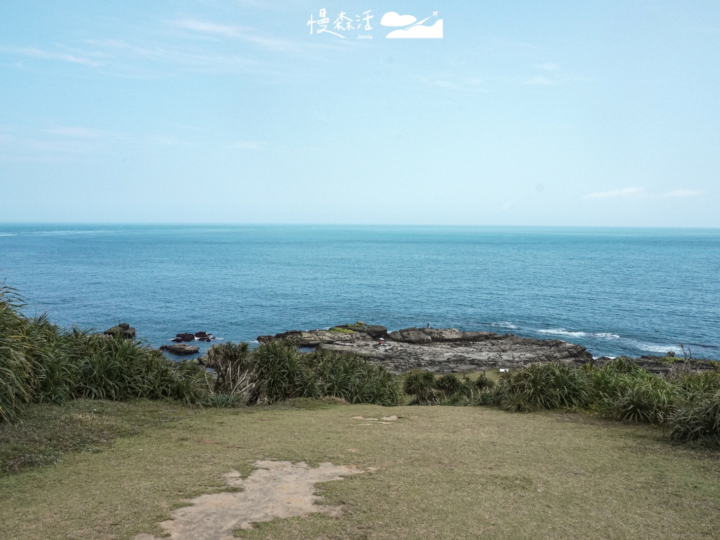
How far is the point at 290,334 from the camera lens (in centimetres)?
4203

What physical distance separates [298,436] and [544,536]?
439 centimetres

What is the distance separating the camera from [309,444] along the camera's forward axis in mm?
7661

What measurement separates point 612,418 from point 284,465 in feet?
21.8

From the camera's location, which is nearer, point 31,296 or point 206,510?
point 206,510

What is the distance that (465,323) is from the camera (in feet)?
164

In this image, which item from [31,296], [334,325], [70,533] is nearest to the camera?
[70,533]

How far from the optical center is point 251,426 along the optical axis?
354 inches

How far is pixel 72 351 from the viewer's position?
36.4ft

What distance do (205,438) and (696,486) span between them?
669 centimetres

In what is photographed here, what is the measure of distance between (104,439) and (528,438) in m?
6.44

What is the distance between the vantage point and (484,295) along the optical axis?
67721 mm

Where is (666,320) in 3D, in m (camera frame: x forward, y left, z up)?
(50.79, -30.63, -5.11)

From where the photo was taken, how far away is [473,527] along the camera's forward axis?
15.8ft

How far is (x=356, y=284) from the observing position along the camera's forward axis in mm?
78235

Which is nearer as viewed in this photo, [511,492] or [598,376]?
[511,492]

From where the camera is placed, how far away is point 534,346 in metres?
38.6

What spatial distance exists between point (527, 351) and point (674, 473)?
31847 millimetres

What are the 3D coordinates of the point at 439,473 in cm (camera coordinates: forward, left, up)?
(637, -99, -252)

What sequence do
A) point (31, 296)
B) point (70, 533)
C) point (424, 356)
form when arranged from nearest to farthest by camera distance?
point (70, 533) → point (424, 356) → point (31, 296)

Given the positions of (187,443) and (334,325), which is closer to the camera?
(187,443)

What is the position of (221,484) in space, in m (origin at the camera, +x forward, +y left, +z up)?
(5.80, 1.53, -2.40)

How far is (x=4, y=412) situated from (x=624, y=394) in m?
11.0
